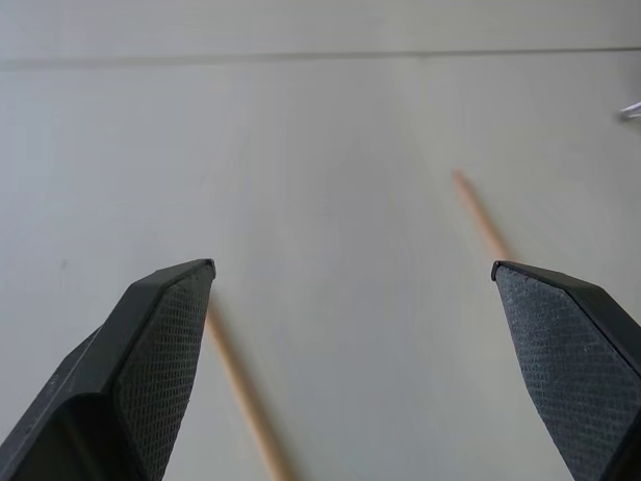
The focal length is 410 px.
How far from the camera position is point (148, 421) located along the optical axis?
0.214 feet

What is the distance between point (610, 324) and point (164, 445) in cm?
7.8

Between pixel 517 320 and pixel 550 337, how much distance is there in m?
0.014

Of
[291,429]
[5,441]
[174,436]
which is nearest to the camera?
[5,441]

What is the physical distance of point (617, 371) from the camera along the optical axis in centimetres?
6.2

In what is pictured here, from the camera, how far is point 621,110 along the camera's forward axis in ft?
0.781

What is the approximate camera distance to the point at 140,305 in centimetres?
7.0

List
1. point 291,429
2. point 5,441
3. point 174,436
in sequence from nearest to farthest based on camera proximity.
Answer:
1. point 5,441
2. point 174,436
3. point 291,429

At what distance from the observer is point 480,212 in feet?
0.685

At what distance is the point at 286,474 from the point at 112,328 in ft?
0.396

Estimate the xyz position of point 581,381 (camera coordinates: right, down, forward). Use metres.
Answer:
(0.045, 0.025, 0.071)

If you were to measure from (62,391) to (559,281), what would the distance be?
87 mm

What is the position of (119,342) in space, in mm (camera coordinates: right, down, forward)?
(-31, 16, 63)

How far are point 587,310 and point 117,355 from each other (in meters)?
0.077

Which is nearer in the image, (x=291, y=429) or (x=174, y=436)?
(x=174, y=436)

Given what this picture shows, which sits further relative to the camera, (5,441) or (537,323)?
(537,323)

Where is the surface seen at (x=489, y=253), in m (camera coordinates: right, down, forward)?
(0.082, 0.006, 0.200)

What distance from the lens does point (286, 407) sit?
0.167m

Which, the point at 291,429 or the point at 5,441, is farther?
the point at 291,429

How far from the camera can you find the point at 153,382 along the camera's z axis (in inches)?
2.65

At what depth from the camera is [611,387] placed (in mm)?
63

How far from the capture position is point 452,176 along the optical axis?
0.214 metres
